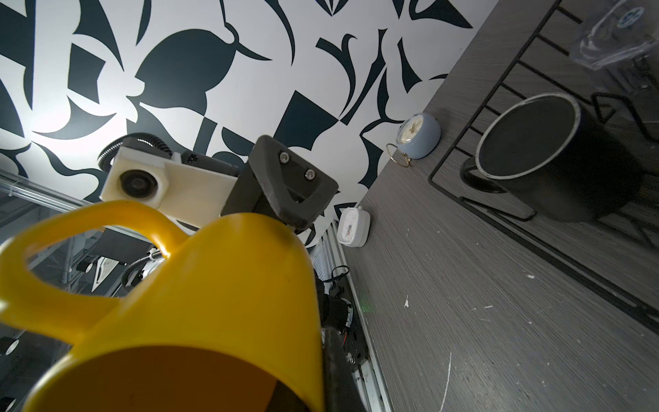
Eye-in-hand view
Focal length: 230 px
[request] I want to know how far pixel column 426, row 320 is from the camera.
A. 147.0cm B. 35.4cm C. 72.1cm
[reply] B
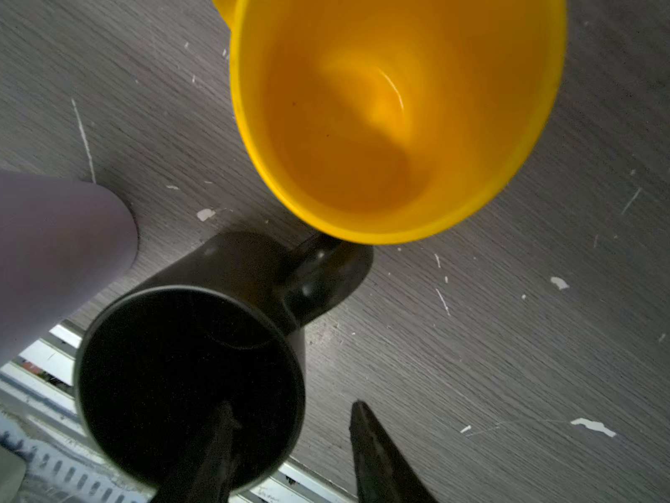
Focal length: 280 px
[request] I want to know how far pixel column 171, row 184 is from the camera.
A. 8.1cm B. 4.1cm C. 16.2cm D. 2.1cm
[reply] C
